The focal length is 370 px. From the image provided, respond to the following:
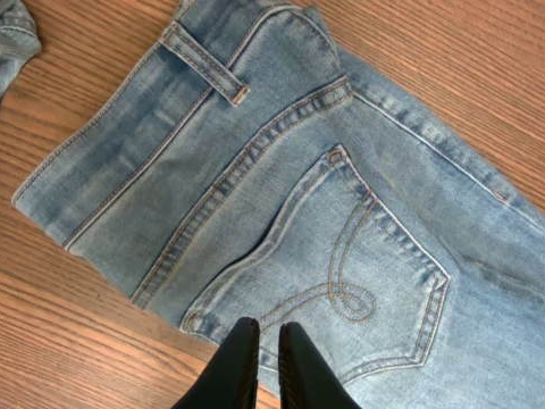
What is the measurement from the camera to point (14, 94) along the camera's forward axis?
0.239 meters

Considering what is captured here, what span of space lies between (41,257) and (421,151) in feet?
0.920

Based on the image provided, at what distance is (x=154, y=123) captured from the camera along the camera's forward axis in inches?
9.56

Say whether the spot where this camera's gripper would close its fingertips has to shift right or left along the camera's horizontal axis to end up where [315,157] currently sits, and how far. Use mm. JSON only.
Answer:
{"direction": "right", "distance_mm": 31}

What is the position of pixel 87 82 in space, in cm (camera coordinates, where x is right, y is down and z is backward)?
(-12.1, -8.0, -24.1)

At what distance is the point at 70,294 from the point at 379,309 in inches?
8.98

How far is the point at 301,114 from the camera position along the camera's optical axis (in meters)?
0.250

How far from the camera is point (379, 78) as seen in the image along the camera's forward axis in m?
0.252

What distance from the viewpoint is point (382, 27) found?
0.809 ft

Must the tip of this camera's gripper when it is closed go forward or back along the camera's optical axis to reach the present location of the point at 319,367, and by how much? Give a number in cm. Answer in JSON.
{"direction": "back", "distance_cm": 2.8}

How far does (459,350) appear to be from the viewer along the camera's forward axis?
0.292 meters

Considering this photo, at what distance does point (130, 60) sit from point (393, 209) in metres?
0.208

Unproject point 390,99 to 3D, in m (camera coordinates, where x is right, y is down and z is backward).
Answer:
(0.081, -0.073, -0.255)

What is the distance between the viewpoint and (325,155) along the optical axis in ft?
0.840

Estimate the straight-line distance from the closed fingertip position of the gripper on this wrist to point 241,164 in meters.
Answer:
0.169

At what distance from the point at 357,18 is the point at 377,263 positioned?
171 mm

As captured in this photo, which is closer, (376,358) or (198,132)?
(198,132)

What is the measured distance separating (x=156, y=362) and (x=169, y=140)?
0.548 feet

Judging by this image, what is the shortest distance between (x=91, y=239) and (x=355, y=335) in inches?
8.02

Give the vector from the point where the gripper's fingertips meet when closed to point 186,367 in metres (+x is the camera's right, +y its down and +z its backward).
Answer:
(-0.064, 0.090, -0.185)

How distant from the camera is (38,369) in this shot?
10.75 inches

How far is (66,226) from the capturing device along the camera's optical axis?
0.245 meters

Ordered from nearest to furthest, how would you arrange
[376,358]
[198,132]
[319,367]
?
[319,367], [198,132], [376,358]

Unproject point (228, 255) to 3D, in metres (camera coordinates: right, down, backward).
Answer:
(-0.031, 0.036, -0.260)

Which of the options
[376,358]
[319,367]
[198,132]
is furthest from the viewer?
[376,358]

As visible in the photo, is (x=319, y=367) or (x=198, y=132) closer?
(x=319, y=367)
